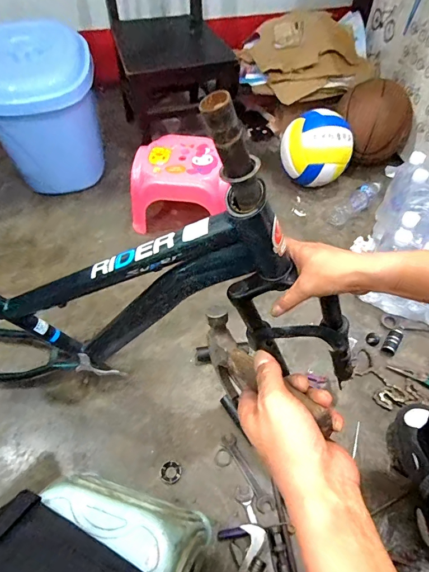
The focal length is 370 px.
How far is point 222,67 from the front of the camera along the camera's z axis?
1.246 metres

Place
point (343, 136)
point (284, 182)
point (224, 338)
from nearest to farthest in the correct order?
point (224, 338) < point (343, 136) < point (284, 182)

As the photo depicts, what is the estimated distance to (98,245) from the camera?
1067 mm

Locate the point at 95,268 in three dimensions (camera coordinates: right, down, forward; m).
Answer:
(-0.168, -0.023, 0.530)

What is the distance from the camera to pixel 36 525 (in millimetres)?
445

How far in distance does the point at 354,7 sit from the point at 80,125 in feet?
3.118

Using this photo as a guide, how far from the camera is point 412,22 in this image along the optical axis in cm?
111.7

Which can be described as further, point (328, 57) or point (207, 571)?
point (328, 57)

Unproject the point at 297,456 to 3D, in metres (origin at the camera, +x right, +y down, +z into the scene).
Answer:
(0.061, 0.125, 0.259)

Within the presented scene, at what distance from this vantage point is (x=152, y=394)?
0.803 metres

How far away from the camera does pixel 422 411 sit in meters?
0.697

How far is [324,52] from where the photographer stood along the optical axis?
1.226 m

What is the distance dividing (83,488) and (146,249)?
344 millimetres

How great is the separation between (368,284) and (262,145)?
1.013 metres

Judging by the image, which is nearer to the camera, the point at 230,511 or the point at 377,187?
the point at 230,511

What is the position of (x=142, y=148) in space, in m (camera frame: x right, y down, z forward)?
(-0.192, -0.363, 1.027)

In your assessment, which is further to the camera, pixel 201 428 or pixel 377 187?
pixel 377 187

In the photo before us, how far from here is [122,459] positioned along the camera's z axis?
0.716 metres

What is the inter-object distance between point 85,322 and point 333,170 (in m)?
0.803

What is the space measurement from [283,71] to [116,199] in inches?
26.04

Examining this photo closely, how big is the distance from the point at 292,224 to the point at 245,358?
78.2 cm

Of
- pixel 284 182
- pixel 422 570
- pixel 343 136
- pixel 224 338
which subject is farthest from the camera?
pixel 284 182

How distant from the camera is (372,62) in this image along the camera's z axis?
1297 millimetres
